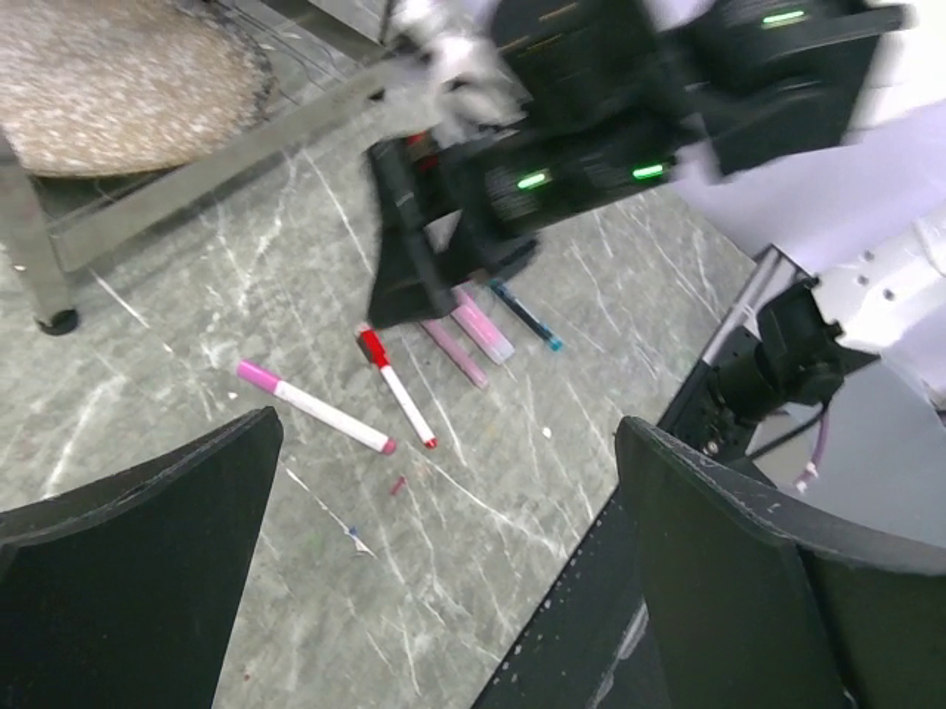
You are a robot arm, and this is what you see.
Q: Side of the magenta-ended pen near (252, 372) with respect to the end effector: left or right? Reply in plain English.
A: The magenta-ended pen near (252, 372) lies to the gripper's left.
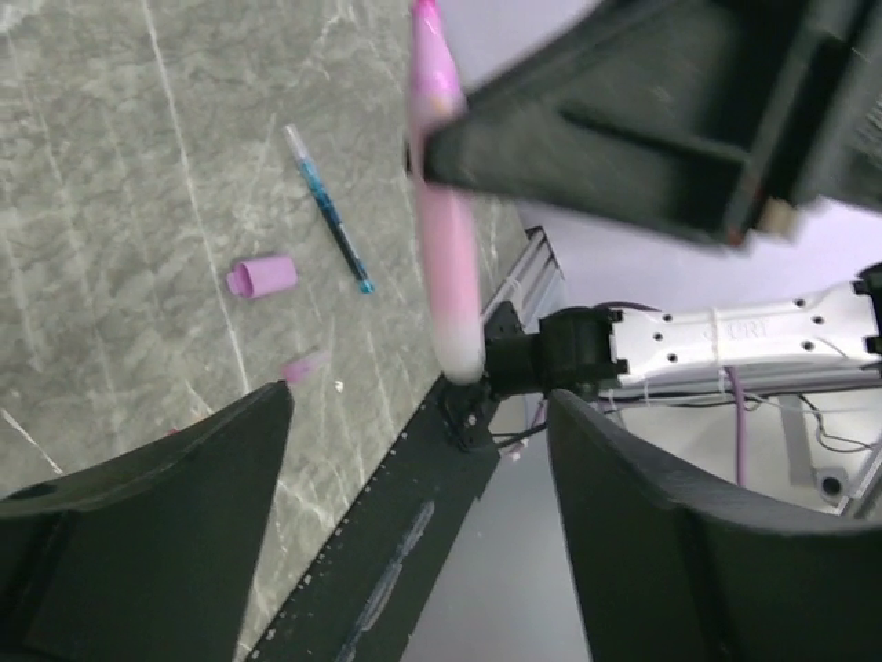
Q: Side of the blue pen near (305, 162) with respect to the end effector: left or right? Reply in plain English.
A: The blue pen near (305, 162) lies to the gripper's left.
